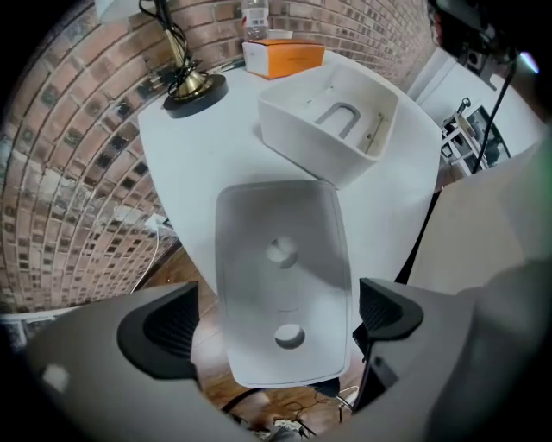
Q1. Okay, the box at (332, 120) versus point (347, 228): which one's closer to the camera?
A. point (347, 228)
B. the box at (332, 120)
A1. A.

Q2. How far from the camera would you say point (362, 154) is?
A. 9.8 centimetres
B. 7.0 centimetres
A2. A.

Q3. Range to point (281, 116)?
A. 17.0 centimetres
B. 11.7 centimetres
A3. B.

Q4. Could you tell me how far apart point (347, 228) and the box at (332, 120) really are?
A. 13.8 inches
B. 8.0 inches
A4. B.

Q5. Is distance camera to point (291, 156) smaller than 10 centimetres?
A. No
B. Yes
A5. A.

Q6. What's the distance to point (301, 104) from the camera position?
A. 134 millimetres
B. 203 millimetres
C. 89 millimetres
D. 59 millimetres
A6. B.

